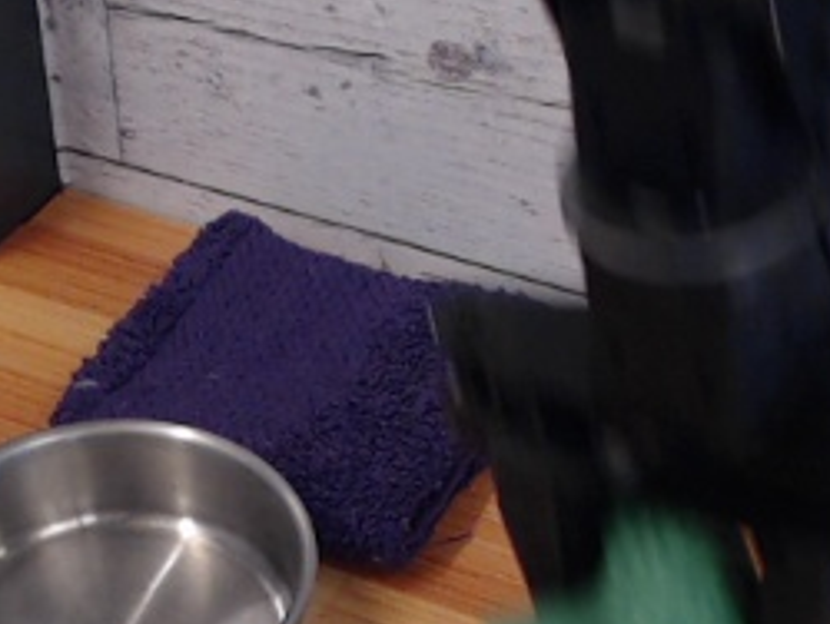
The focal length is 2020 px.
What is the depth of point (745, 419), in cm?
33.3
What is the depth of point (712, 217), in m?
0.30
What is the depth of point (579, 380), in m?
0.35
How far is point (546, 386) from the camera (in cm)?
35.6
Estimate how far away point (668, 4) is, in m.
0.29
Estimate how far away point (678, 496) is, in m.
0.36
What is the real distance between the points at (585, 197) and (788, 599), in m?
0.08
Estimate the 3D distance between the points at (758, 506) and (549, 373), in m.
0.04
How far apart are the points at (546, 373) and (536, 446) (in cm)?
1.6
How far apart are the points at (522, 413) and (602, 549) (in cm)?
4.4
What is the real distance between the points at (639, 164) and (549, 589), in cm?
11.0
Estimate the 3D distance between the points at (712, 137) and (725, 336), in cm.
3.9
